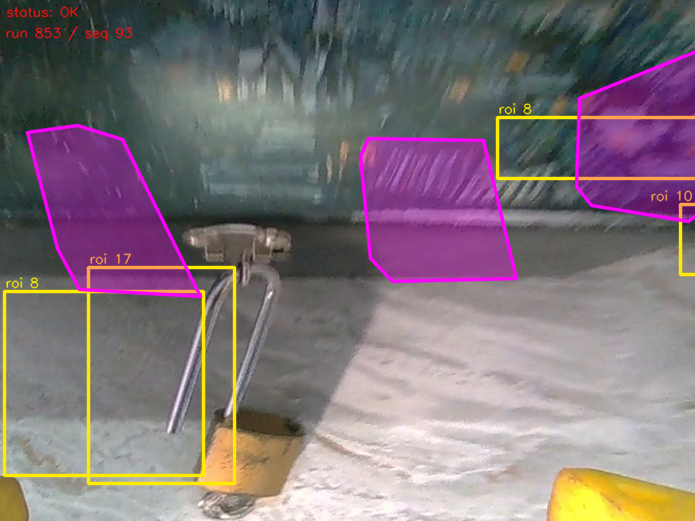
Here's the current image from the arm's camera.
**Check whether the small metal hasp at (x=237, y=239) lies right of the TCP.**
Nope

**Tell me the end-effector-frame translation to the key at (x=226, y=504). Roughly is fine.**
2 cm left, then 7 cm down, then 6 cm forward

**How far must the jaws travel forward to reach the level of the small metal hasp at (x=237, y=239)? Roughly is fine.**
4 cm

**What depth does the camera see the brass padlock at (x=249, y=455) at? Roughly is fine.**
16 cm

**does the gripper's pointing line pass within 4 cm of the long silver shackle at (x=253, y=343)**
Yep

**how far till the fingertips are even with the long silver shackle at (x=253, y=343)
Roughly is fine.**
8 cm

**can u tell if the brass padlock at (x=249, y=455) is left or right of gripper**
Left

